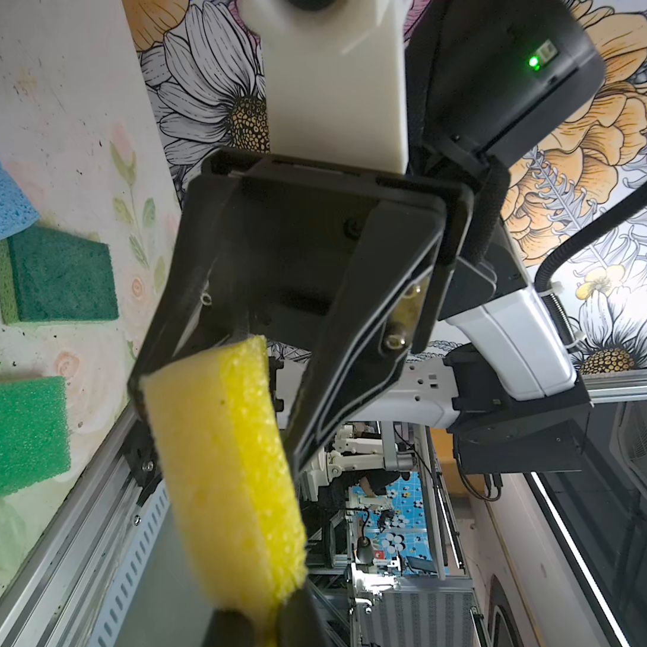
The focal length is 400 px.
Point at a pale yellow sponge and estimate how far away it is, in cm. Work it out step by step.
Location: (246, 453)
Edge pixels: (172, 502), (290, 478)
Size in the image = sqrt((290 - 172)**2 + (502 - 478)**2) = 120 px
Physical size ~ 2.0 cm
Depth = focal length * physical size / size in the image = 400 * 2.0 / 120 = 6.7 cm
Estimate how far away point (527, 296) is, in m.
0.285
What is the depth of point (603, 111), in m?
0.571
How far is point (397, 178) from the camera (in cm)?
13.5
